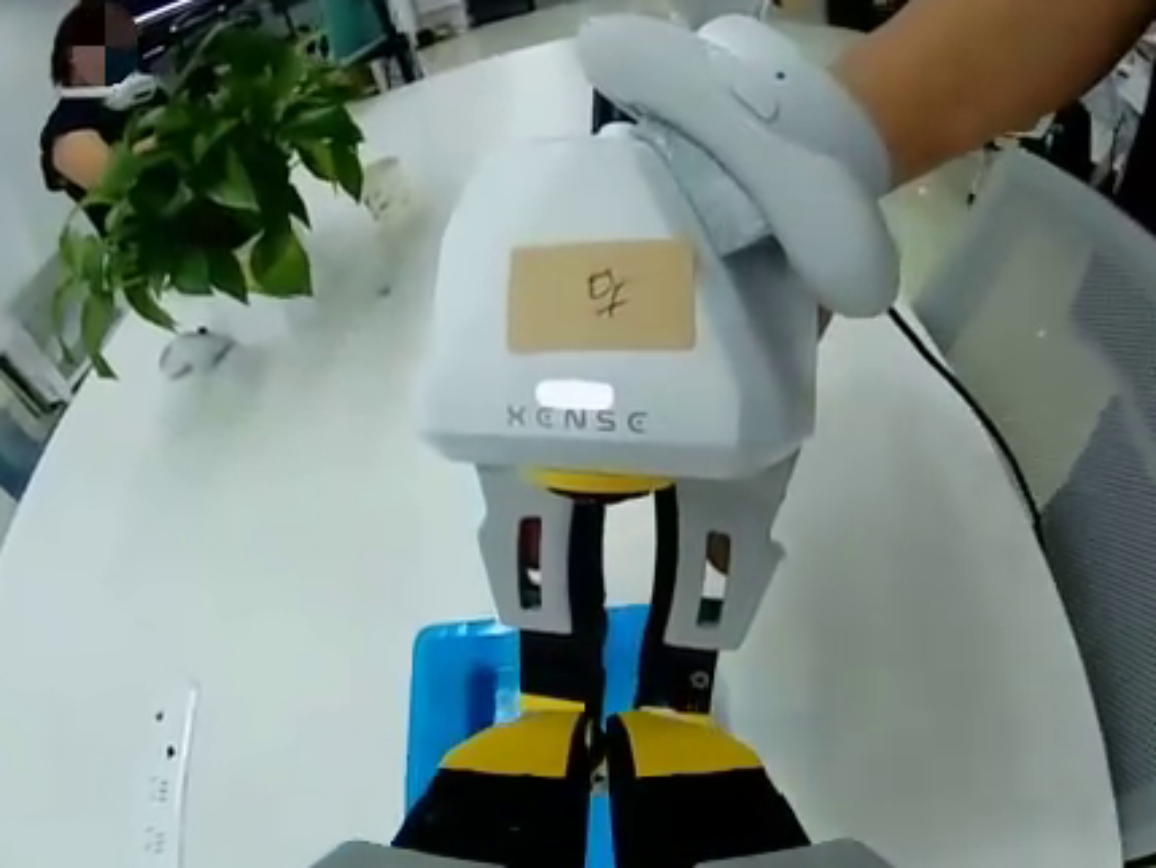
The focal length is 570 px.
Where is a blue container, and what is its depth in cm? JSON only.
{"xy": [462, 661], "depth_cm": 28.0}
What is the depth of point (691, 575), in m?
0.149
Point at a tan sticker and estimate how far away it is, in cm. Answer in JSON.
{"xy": [618, 297], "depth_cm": 7.2}
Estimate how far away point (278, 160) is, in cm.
41.9
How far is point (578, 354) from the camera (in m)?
0.073
